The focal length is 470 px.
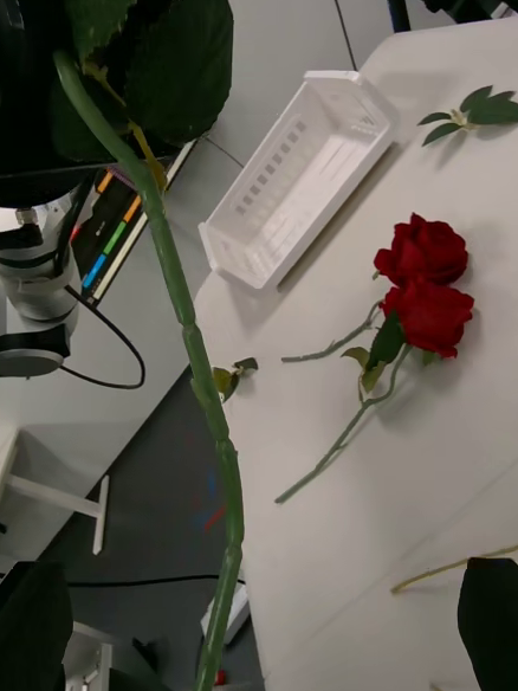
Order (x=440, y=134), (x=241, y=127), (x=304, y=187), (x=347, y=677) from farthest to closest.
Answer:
(x=241, y=127) → (x=304, y=187) → (x=440, y=134) → (x=347, y=677)

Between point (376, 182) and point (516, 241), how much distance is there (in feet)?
1.024

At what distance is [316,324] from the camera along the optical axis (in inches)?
26.39

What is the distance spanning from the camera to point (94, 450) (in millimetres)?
3103

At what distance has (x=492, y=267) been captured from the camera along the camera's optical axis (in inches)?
18.21

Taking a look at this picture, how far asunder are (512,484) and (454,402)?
0.092m

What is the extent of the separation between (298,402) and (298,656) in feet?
0.927

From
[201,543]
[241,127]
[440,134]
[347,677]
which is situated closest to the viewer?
[347,677]

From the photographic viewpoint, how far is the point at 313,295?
0.712m

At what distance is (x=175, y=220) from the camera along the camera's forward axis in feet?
7.732

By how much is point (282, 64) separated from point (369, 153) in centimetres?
175.6

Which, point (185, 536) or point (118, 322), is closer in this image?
point (185, 536)

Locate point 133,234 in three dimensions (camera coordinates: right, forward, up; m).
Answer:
(-0.551, 2.024, 0.484)

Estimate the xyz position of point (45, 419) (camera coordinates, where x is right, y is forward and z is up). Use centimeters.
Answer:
(-133.5, 288.0, -46.3)

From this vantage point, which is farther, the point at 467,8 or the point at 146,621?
the point at 146,621

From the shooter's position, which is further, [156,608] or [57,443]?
[57,443]

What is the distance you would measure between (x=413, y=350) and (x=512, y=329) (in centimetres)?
10.5

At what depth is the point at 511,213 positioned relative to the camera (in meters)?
0.476

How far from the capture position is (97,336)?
2669mm

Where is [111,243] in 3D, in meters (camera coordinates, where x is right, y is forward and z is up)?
(-0.639, 2.005, 0.444)

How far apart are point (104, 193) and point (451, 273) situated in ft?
5.878

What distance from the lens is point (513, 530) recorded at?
0.336 metres

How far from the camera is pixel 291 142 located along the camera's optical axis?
0.909 m
